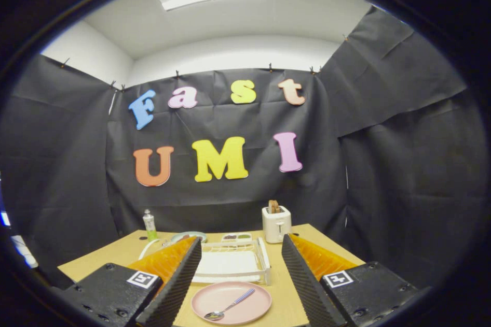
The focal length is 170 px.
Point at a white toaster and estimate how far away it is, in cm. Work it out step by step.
Position in the image: (276, 223)
Endpoints: (262, 225), (291, 223)
Apparent size = sqrt((291 - 262)**2 + (225 - 223)**2) = 29 px
True size ~ 13.5 cm
Distance from the camera = focal length * true size / apparent size = 170 * 13.5 / 29 = 79.1 cm
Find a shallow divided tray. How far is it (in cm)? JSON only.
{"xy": [237, 237], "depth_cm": 83.5}
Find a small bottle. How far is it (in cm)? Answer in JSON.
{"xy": [149, 224], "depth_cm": 75.4}
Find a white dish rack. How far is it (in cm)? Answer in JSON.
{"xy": [233, 264], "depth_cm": 52.9}
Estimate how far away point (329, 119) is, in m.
1.140
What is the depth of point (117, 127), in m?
1.027
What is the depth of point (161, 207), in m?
1.033
